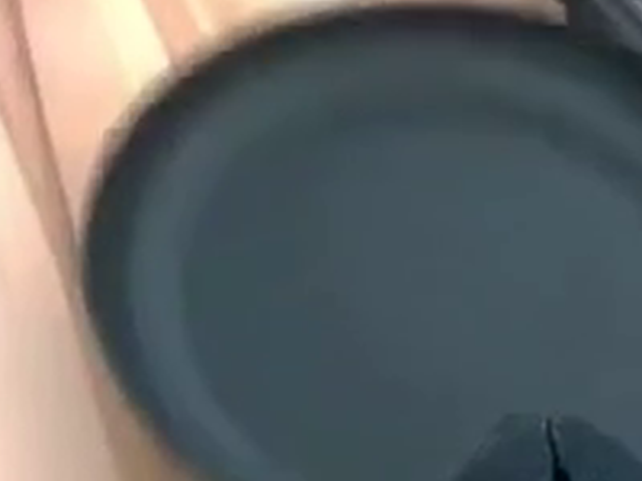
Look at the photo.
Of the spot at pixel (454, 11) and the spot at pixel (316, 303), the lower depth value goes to the spot at pixel (316, 303).
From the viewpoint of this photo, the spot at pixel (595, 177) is 398 millimeters away.
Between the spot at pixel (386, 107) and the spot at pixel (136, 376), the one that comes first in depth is the spot at pixel (136, 376).
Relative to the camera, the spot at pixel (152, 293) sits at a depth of 349 millimeters.
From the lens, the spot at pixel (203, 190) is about 380 millimeters away.
